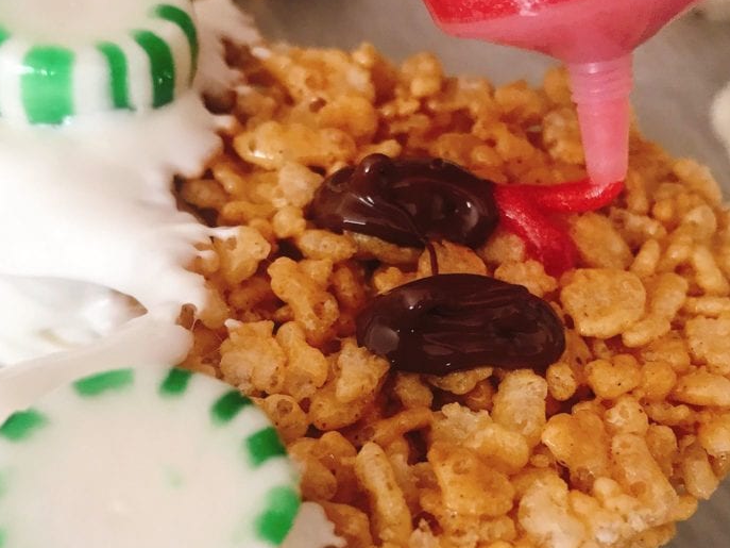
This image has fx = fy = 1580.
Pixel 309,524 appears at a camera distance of 11.3 cm.
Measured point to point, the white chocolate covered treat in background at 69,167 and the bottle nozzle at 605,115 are 4.3 cm apart.
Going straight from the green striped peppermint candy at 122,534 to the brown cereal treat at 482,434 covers 2.9 cm.
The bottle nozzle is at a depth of 12.2 cm.
